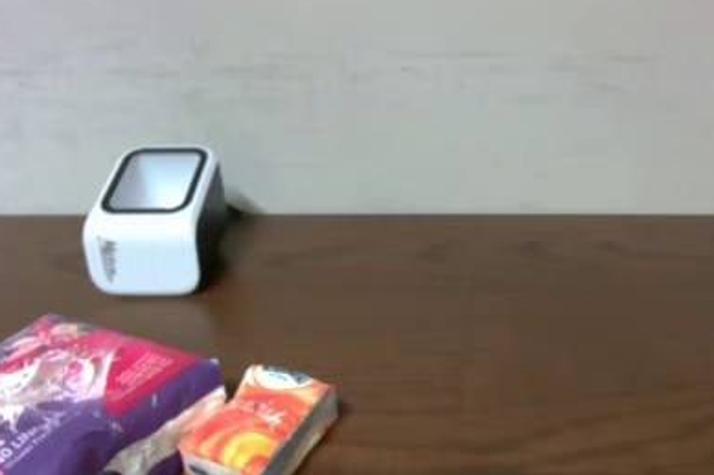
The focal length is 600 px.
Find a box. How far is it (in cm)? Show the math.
Position in the image: (249, 444)
Edge pixels: (226, 405), (300, 462)
Apparent size = √((300 - 226)² + (462 - 405)²) = 93 px
Actual size ≈ 4.9 cm
Depth = focal length · actual size / apparent size = 600 · 4.9 / 93 = 31.6 cm
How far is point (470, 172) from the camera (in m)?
0.577
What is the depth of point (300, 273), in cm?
49.6
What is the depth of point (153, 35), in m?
0.518
